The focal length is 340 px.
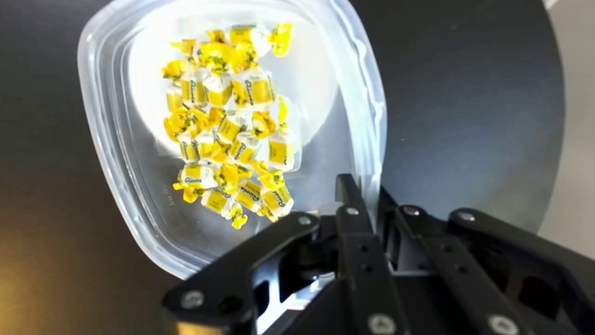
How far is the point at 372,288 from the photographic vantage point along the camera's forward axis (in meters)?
0.080

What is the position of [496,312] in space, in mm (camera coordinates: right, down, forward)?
(41, 30, 72)

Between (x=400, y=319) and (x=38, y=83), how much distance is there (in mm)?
299

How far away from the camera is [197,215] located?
23.7 centimetres

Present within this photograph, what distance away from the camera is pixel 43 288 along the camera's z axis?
33.7 cm

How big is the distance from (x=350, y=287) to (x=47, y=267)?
14.14 inches

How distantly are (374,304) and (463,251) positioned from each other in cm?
3.8

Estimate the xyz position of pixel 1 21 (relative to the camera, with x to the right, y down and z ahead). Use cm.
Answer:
(-20.5, -10.2, 23.5)

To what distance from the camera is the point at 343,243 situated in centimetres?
10.1

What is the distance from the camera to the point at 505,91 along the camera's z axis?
247 millimetres

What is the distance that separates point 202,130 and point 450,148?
0.183 meters

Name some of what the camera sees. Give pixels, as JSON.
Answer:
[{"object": "yellow-wrapped candies", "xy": [228, 128]}]

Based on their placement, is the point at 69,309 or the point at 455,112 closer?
the point at 455,112

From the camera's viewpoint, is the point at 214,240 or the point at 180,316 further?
the point at 214,240

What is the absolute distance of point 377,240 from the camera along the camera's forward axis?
0.341 ft

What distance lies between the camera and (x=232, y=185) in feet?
0.711

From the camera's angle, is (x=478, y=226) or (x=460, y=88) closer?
(x=478, y=226)

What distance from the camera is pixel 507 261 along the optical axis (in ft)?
0.353
